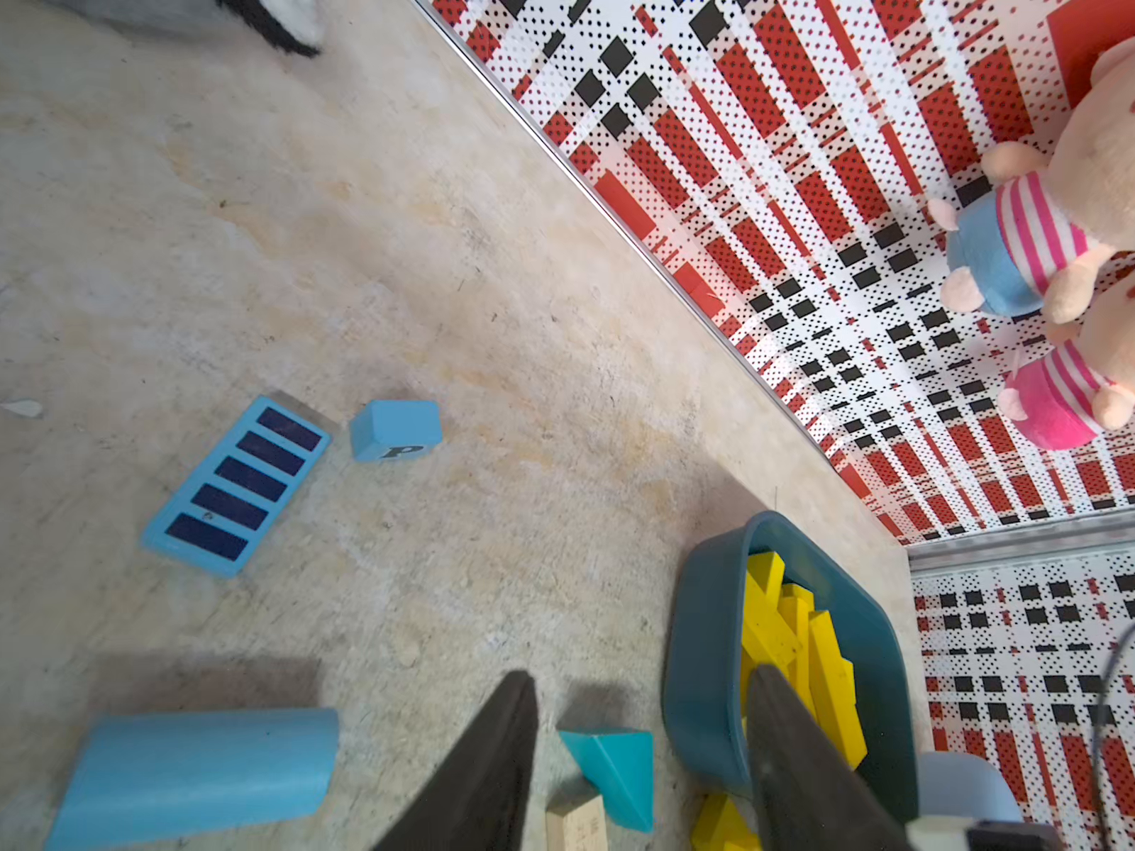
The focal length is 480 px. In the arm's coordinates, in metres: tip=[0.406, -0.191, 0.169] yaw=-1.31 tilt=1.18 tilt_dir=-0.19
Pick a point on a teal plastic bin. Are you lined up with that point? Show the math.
Teal plastic bin: at (700, 696)
Going straight down, the gripper lands at: (355, 700)
Offset right in the picture ≈ 0.165 m
Offset up in the picture ≈ 0.002 m
Picture right, in the arm's axes = (cos(yaw), sin(yaw)) = (cos(-1.31), sin(-1.31)) = (0.258, -0.966)
Picture up, in the arm's axes = (-sin(yaw), cos(yaw)) = (0.966, 0.258)
Move = offset right * picture right + offset up * picture up = 0.165 * (0.258, -0.966) + 0.002 * (0.966, 0.258) = (0.045, -0.159) m
Target = tip + move = (0.406, -0.191) + (0.045, -0.159) = (0.451, -0.350) m
Length of the move = sqrt(0.045^2 + (-0.159)^2) = 0.165 m
Lined up (within 0.02 m)? 0.165 >= 0.02, so no
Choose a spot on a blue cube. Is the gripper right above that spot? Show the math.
Blue cube: at (398, 430)
Going straight down, the gripper lands at: (355, 700)
Offset right in the picture ≈ -0.018 m (as if seen from straight overhead; perspective puts the point's pixel right of the landing spot)
Offset up in the picture ≈ 0.095 m
Picture right, in the arm's axes = (cos(yaw), sin(yaw)) = (cos(-1.31), sin(-1.31)) = (0.258, -0.966)
Picture up, in the arm's axes = (-sin(yaw), cos(yaw)) = (0.966, 0.258)
Move = offset right * picture right + offset up * picture up = -0.018 * (0.258, -0.966) + 0.095 * (0.966, 0.258) = (0.087, 0.042) m
Target = tip + move = (0.406, -0.191) + (0.087, 0.042) = (0.493, -0.149) m
Length of the move = sqrt(0.087^2 + 0.042^2) = 0.097 m
Lined up (within 0.02 m)? 0.097 >= 0.02, so no
